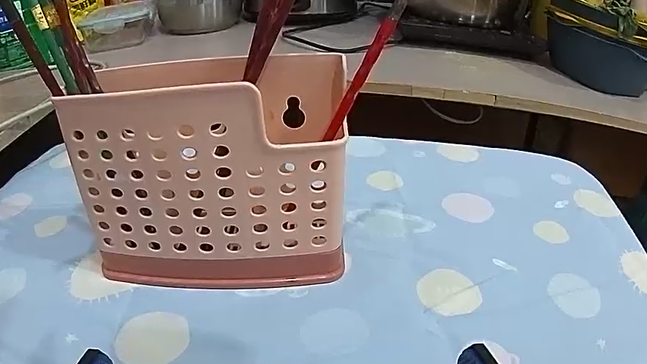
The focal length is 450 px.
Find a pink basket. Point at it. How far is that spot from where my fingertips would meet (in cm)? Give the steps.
Where the fingertips would meet: at (291, 356), depth ≈ 12.9 cm
Pink basket: at (205, 180), depth ≈ 27.1 cm
Forward = object depth - fingertip depth = 27.1 - 12.9 = 14.2 cm
Right of the fingertips ≈ -5.1 cm
Down from the fingertips ≈ -6.7 cm
Straight-line distance = sqrt(forward^2 + right^2 + down^2) = sqrt(14.2^2 + (-5.1)^2 + (-6.7)^2) = 16.5 cm
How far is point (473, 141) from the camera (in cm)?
66.1
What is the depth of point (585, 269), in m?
0.308
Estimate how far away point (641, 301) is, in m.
0.273
